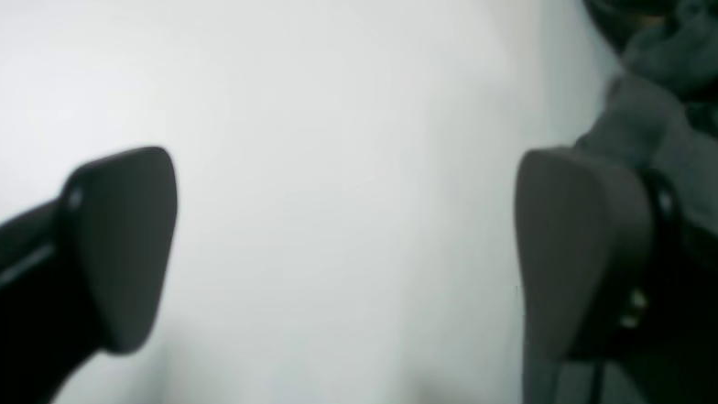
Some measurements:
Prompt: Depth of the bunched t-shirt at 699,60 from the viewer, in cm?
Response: 27.7 cm

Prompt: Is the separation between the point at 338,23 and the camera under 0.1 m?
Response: nope

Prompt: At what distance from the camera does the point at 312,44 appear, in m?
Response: 0.221 m

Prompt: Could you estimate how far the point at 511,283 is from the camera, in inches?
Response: 8.9 in

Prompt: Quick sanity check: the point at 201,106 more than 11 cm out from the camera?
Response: yep

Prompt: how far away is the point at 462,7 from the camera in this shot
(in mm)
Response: 266 mm

